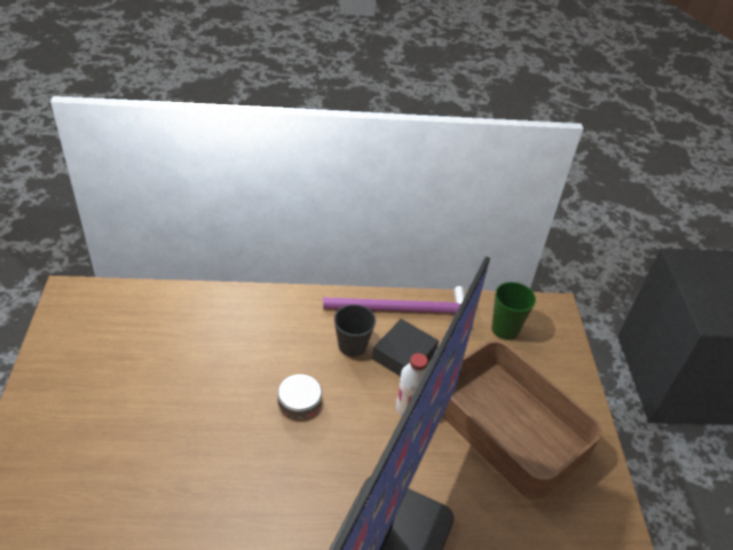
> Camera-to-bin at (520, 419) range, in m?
1.44 m.
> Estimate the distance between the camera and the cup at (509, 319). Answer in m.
1.53 m.
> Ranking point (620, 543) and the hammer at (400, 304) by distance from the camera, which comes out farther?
The hammer at (400, 304).
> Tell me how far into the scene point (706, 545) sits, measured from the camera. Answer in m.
2.01 m.
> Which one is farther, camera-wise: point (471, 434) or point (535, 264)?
Point (535, 264).
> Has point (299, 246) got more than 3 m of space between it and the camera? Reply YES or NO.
NO.
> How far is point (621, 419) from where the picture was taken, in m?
2.29 m.
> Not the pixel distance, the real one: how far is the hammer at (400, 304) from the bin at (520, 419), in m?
0.36 m.
